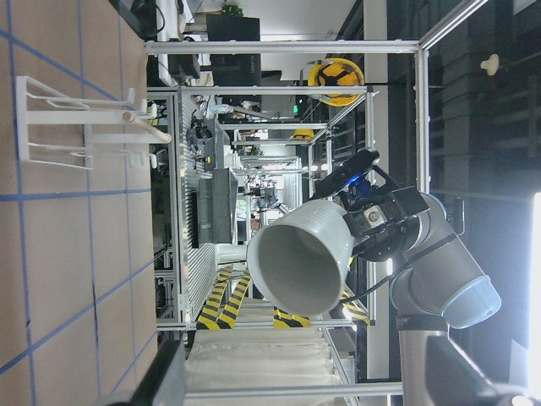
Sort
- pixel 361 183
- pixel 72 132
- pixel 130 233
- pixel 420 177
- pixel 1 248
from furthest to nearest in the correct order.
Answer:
pixel 420 177 → pixel 130 233 → pixel 72 132 → pixel 1 248 → pixel 361 183

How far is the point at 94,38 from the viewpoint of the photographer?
849 mm

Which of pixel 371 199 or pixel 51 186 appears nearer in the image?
pixel 371 199

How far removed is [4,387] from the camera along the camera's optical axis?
546 millimetres

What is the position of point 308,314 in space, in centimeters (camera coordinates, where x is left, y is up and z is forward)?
(-2.8, -10.3, 36.5)

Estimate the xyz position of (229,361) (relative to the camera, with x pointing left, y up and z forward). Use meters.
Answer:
(0.261, -0.869, 2.157)

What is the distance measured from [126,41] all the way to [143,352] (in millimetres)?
869

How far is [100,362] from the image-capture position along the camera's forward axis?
0.86 metres

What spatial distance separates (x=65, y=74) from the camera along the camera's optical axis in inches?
28.58

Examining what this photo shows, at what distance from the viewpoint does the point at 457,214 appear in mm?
540

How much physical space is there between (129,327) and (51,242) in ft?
1.50

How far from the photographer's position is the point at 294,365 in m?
2.19

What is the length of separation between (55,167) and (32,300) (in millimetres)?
229

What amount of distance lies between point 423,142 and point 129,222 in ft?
3.26

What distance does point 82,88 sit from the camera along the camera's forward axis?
0.79m

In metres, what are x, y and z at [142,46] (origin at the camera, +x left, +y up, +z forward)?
(0.406, 0.468, 1.189)

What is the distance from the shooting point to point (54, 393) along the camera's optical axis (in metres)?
0.68

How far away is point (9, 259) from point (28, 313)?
0.10m

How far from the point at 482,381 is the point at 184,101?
73.82 inches

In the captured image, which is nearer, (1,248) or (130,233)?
(1,248)

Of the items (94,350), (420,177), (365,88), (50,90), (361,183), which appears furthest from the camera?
(365,88)

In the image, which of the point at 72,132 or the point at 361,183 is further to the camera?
the point at 72,132

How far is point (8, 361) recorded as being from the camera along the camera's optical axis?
0.56m
